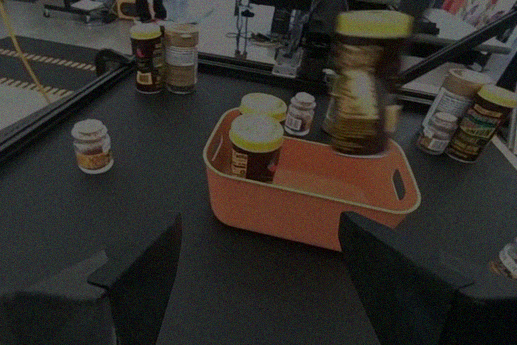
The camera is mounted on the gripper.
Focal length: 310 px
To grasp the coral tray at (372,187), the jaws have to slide right.
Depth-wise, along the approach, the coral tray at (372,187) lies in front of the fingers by 0.248m.
